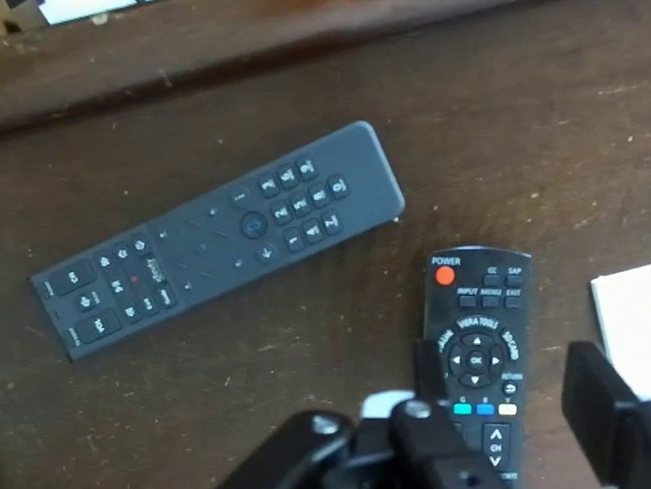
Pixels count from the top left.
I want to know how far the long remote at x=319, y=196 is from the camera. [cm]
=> 27.5
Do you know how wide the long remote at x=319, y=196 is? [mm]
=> 43
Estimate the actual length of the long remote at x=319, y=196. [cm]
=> 16.8
